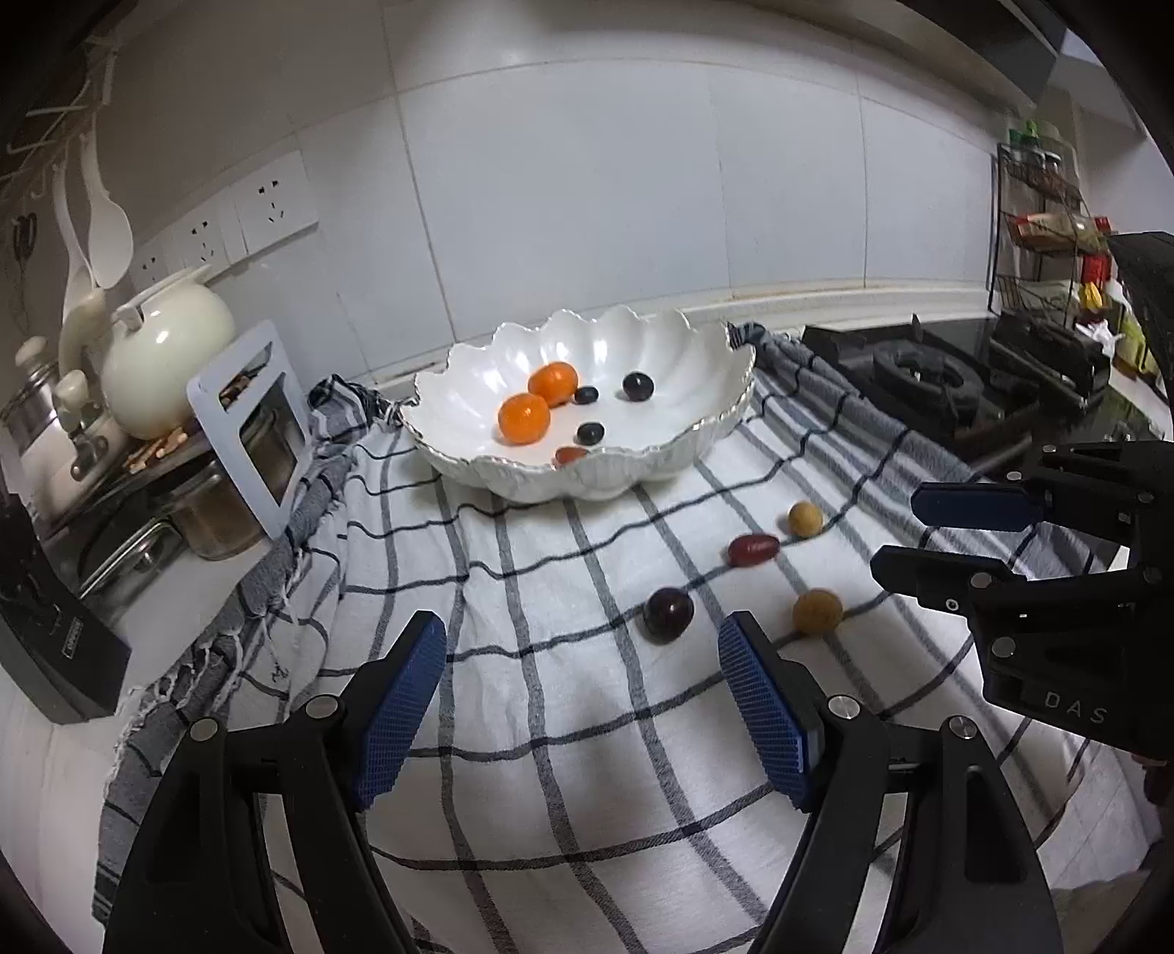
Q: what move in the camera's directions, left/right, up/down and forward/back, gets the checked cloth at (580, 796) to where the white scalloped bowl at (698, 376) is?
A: Right: 0.107 metres, then up: 0.243 metres, then forward: 0.224 metres
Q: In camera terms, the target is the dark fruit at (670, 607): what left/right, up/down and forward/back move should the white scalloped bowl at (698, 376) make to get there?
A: Left: 0.063 metres, then down: 0.166 metres, then back: 0.174 metres
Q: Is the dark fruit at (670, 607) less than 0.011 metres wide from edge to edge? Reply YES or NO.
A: NO
